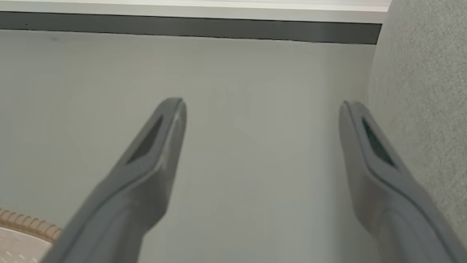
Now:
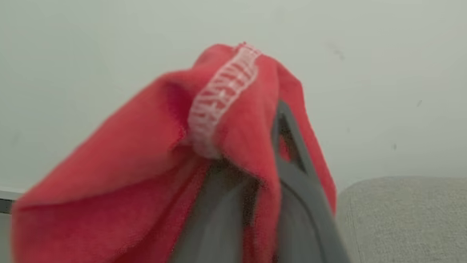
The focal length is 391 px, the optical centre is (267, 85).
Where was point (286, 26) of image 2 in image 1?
out of view
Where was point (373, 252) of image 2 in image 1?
out of view
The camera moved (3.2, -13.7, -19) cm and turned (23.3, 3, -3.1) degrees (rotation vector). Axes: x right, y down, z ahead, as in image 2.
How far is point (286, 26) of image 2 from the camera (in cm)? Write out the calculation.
Match in image 1: out of view, so can't triangulate
Depth ≈ 68.0 cm
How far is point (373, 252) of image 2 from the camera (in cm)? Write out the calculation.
Match in image 1: out of view, so can't triangulate
Depth ≈ 38.5 cm
